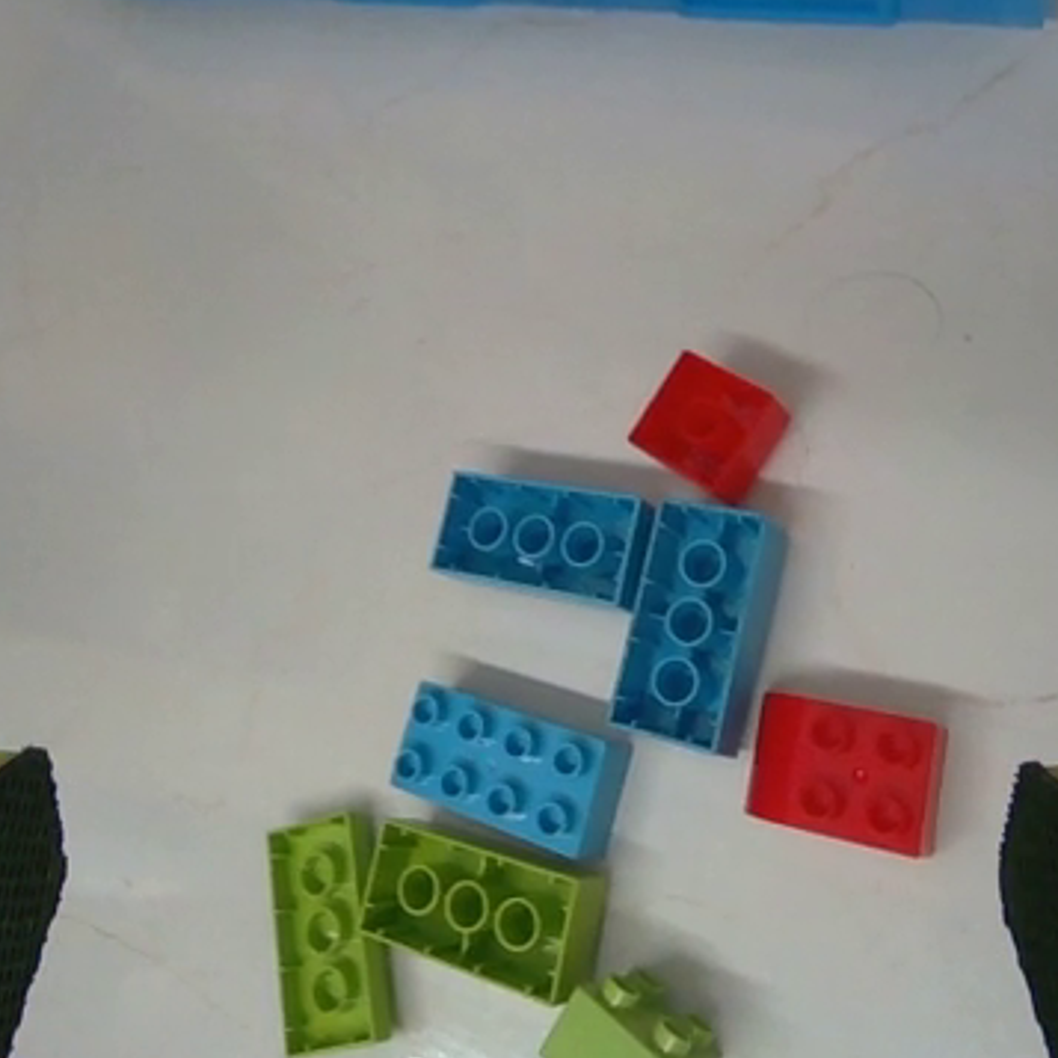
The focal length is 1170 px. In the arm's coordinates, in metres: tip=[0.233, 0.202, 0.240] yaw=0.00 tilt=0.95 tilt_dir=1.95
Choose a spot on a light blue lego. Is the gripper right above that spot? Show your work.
Light blue lego: at (537, 780)
Going straight down, the gripper lands at: (955, 857)
Offset right in the picture: about -0.104 m
Offset up in the picture: about 0.020 m
Picture right, in the arm's axes = (cos(yaw), sin(yaw)) = (cos(0.00), sin(0.00)) = (1.000, 0.000)
Picture up, in the arm's axes = (-sin(yaw), cos(yaw)) = (0.000, 1.000)
Move = offset right * picture right + offset up * picture up = -0.104 * (1.000, 0.000) + 0.020 * (0.000, 1.000) = (-0.104, 0.020) m
Goal = tip + move = (0.233, 0.202) + (-0.104, 0.020) = (0.129, 0.222) m
Length of the move = sqrt((-0.104)^2 + 0.020^2) = 0.106 m
Lined up (within 0.02 m)? 0.106 >= 0.02, so no
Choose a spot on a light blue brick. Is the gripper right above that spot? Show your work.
Light blue brick: at (537, 537)
Going straight down, the gripper lands at: (955, 857)
Offset right in the picture: about -0.106 m
Offset up in the picture: about 0.089 m
Picture right, in the arm's axes = (cos(yaw), sin(yaw)) = (cos(0.00), sin(0.00)) = (1.000, 0.000)
Picture up, in the arm's axes = (-sin(yaw), cos(yaw)) = (0.000, 1.000)
Move = offset right * picture right + offset up * picture up = -0.106 * (1.000, 0.000) + 0.089 * (0.000, 1.000) = (-0.106, 0.089) m
Goal = tip + move = (0.233, 0.202) + (-0.106, 0.089) = (0.127, 0.291) m
Length of the move = sqrt((-0.106)^2 + 0.089^2) = 0.138 m
Lined up (within 0.02 m)? 0.138 >= 0.02, so no
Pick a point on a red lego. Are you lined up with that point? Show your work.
Red lego: at (854, 774)
Going straight down, the gripper lands at: (955, 857)
Offset right in the picture: about -0.018 m
Offset up in the picture: about 0.019 m
Picture right, in the arm's axes = (cos(yaw), sin(yaw)) = (cos(0.00), sin(0.00)) = (1.000, 0.000)
Picture up, in the arm's axes = (-sin(yaw), cos(yaw)) = (0.000, 1.000)
Move = offset right * picture right + offset up * picture up = -0.018 * (1.000, 0.000) + 0.019 * (0.000, 1.000) = (-0.018, 0.019) m
Goal = tip + move = (0.233, 0.202) + (-0.018, 0.019) = (0.215, 0.221) m
Length of the move = sqrt((-0.018)^2 + 0.019^2) = 0.026 m
Lined up (within 0.02 m)? 0.026 >= 0.02, so no
